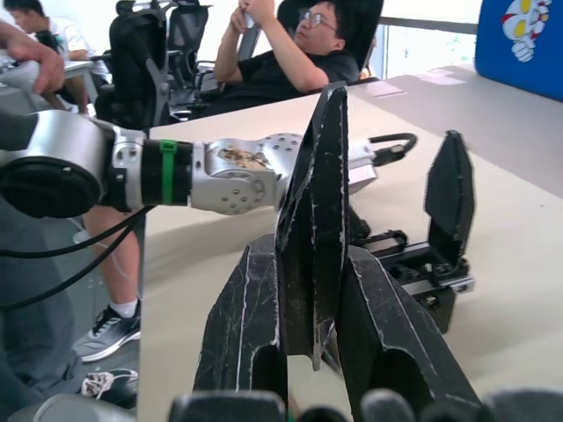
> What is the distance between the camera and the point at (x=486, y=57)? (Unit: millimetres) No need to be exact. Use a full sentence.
The scene depth at the point at (x=486, y=57) is 643 millimetres.
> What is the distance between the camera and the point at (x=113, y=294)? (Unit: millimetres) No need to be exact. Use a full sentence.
The scene depth at the point at (x=113, y=294) is 1057 millimetres.
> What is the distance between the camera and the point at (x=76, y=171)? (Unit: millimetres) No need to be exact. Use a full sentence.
The scene depth at the point at (x=76, y=171) is 243 millimetres.
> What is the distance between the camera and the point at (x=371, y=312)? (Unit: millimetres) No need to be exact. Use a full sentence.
The scene depth at the point at (x=371, y=312) is 64 millimetres.
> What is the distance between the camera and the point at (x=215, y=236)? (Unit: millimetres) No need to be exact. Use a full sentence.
The scene depth at the point at (x=215, y=236) is 348 millimetres.
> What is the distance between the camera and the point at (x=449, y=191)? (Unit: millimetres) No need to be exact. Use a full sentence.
The scene depth at the point at (x=449, y=191) is 171 millimetres.
